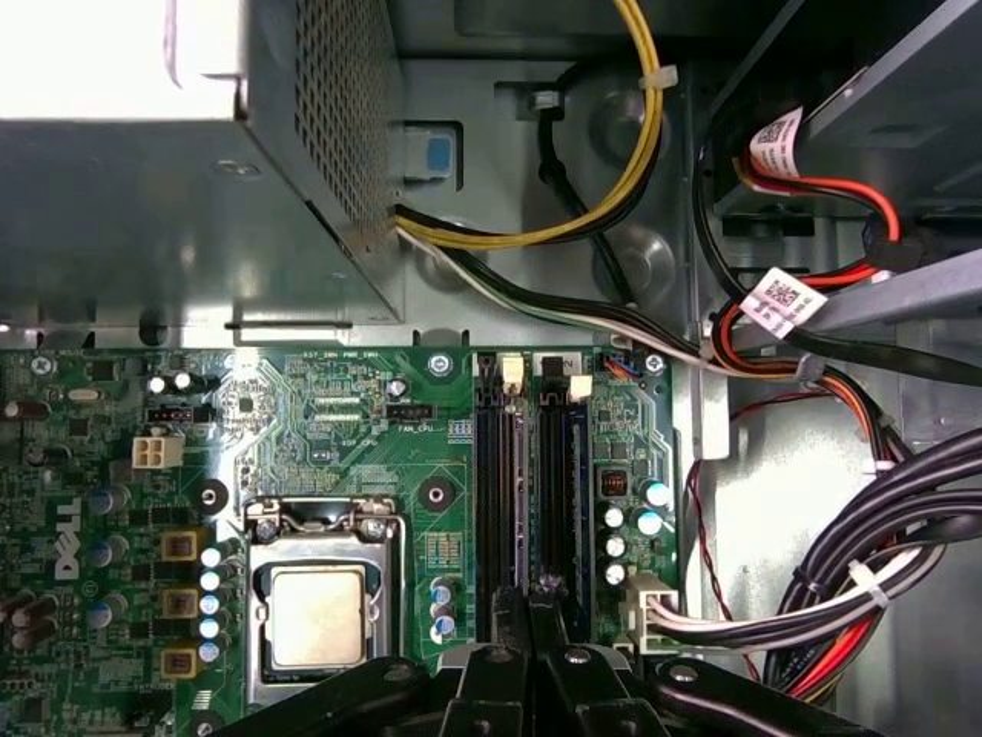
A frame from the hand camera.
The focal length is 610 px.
Query: Swinging the camera left or right would put the green motherboard seen at [189, 492] closer to the centre of view. Which is it?
Result: left
Query: If I push the square silver processor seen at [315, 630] from its left side, will it move away from the centre or toward the centre of the photo?
Result: toward the centre
